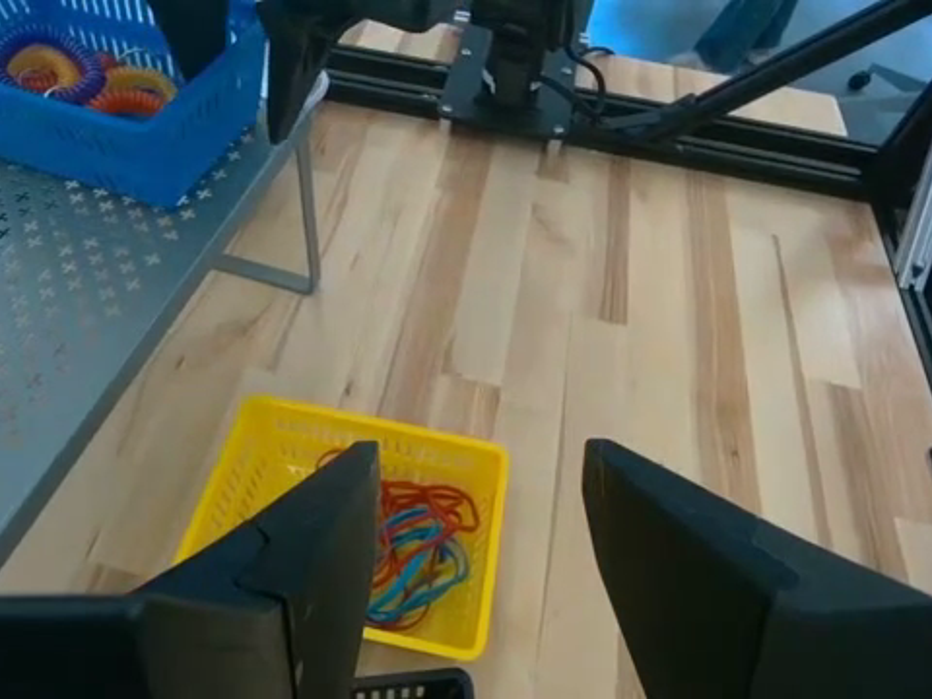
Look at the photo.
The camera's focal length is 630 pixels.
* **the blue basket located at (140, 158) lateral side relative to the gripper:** left
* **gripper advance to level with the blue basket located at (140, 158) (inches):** 7.4
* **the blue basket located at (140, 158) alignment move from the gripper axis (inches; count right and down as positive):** -5.4, -1.7
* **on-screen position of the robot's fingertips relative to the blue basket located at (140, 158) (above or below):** below
